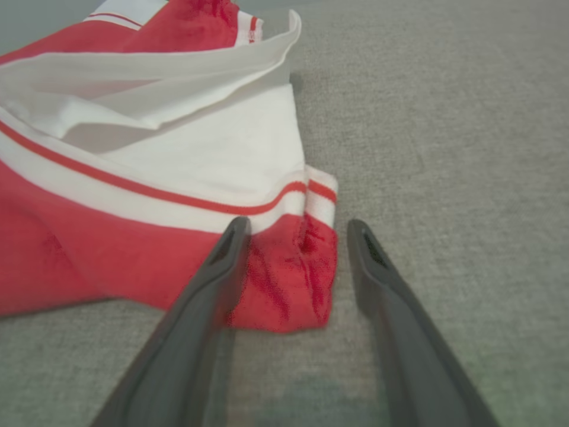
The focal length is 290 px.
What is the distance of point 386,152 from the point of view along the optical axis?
0.112 meters

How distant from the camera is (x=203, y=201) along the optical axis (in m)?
0.105

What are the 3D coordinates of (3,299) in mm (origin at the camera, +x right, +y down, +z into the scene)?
(-92, 28, 95)

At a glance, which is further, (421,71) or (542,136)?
(421,71)

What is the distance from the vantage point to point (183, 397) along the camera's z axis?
0.058 m

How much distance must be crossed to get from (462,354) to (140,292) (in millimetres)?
95

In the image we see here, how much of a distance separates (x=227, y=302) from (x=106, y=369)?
0.141ft

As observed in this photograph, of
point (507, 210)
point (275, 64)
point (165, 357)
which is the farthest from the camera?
point (275, 64)

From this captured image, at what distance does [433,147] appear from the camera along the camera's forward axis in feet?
0.361

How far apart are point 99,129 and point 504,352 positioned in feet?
0.533

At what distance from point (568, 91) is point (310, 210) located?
13.1 cm

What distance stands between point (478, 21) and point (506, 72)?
6.1cm

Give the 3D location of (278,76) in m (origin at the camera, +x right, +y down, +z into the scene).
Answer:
(-0.003, -0.066, 0.138)

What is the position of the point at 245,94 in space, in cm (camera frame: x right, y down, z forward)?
(-1.8, -5.6, 13.6)

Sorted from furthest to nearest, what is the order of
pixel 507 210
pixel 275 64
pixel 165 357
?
pixel 275 64
pixel 507 210
pixel 165 357

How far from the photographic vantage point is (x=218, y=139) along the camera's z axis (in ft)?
0.401

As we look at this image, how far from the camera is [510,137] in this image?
10.6 cm

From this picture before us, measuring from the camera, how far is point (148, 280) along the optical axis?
0.092 metres

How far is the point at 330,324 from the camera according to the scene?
0.082 metres

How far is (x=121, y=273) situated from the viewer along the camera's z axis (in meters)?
0.094

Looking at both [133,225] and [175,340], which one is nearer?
[175,340]

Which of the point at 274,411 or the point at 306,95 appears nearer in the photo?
the point at 274,411

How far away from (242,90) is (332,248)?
0.089 metres
